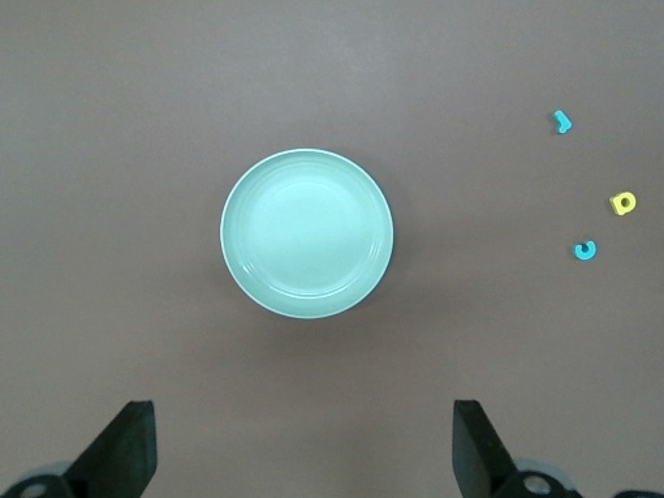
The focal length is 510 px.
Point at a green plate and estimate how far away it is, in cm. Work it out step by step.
Pixel: (305, 222)
Opposite edges: (246, 173), (366, 293)
Size in pixels = √((366 − 246)² + (293 − 173)²) = 170 px
Real size ≈ 19.6 cm
Depth = focal length × real size / size in pixels = 510 × 19.6 / 170 = 58.8 cm
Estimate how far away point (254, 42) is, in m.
0.567
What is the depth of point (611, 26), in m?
0.565
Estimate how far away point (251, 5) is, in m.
0.560
